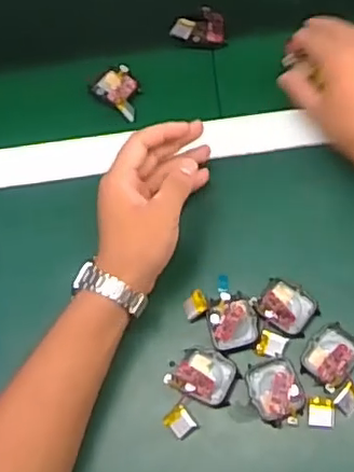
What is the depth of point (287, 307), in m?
0.494
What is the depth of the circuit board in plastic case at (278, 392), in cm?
48.0
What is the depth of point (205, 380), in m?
0.482
